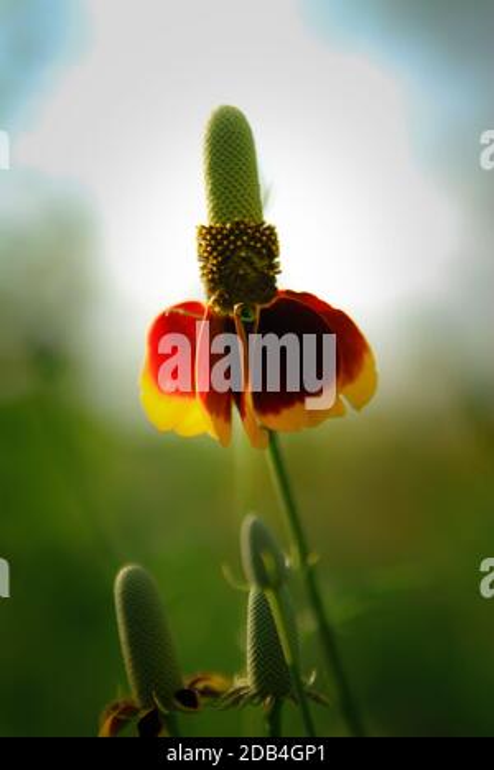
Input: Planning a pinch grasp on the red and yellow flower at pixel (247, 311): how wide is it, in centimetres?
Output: ~3.6 cm
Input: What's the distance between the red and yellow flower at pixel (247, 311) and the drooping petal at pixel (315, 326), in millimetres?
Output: ~14 mm
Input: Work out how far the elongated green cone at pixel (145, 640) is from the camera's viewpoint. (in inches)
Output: ~9.0 in
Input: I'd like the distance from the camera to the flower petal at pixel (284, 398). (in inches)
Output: ~9.8 in
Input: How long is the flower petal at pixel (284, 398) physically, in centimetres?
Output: ~2.4 cm
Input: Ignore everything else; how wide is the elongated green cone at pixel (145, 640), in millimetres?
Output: ~8 mm
